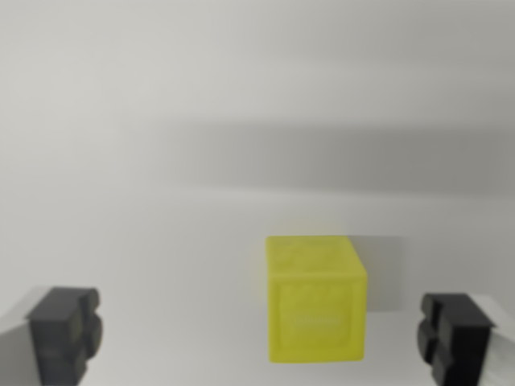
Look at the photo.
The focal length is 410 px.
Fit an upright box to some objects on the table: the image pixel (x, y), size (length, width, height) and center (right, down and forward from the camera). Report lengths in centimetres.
yellow cube block: [317, 285]; [5.7, 5.3, 5.4]; [3.3, 6.1, 24.8] cm

